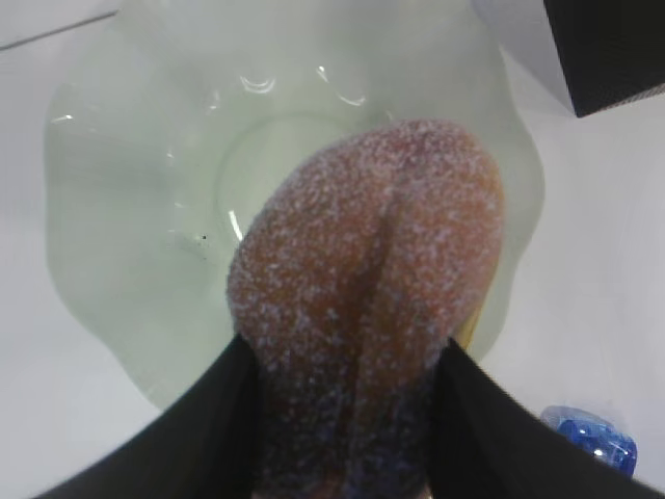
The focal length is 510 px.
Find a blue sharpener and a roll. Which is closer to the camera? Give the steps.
Blue sharpener: at (592, 443), depth: about 26.3 cm
Roll: at (383, 270), depth: about 9.7 cm
Depths: 9.7 < 26.3
Closer to the camera: roll
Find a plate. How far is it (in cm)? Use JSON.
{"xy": [125, 207], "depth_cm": 24.9}
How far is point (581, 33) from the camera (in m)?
0.253
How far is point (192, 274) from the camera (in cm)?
28.1
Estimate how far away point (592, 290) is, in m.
0.281
